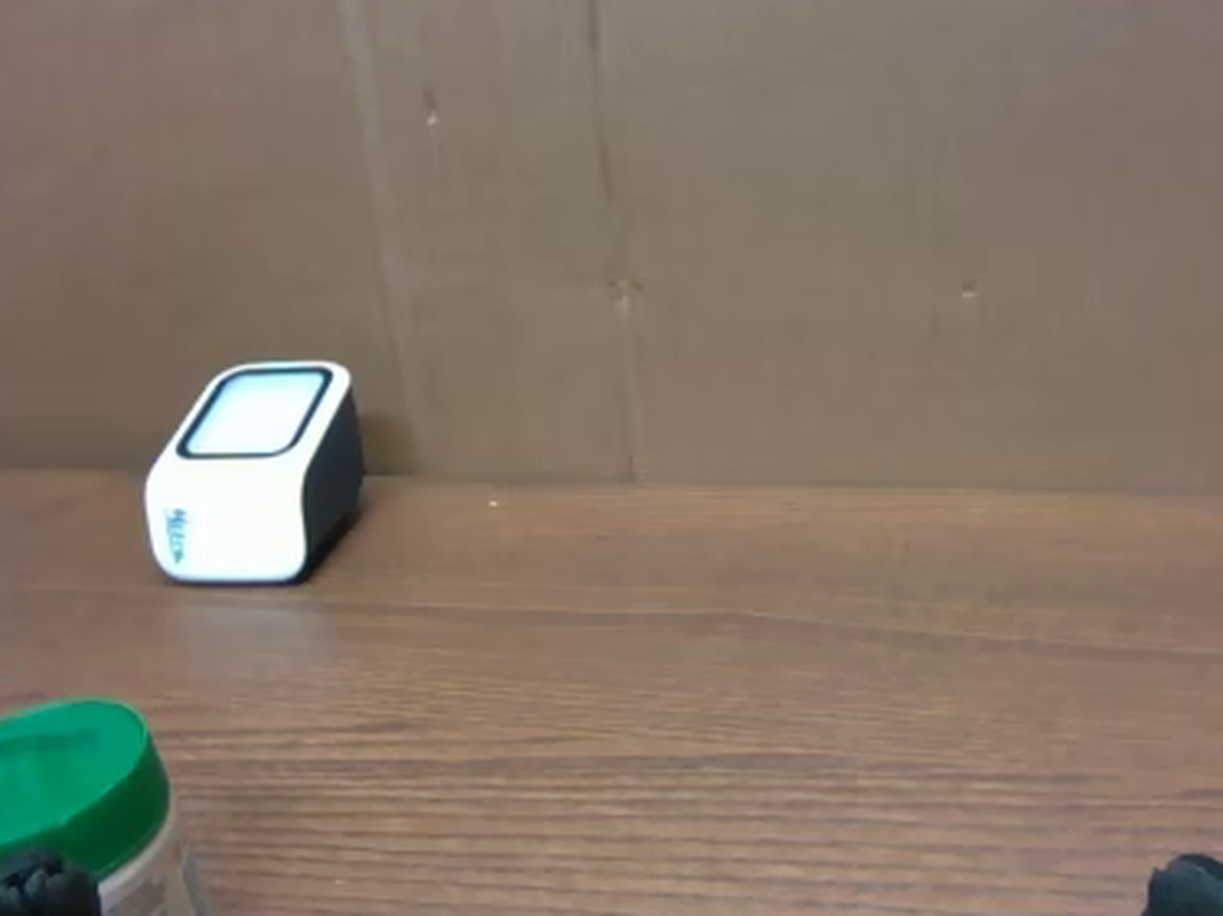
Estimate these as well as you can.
- The white barcode scanner — how wide is it in reality? (Unit: m) Roughly is fine.
= 0.11
- i need the depth for the green-lidded jar
(Unit: m) Roughly is fine.
= 0.29
- dist the green-lidded jar located at 50,783 to the white barcode scanner located at 252,477? (Unit: m) Roughly is fine.
= 0.28
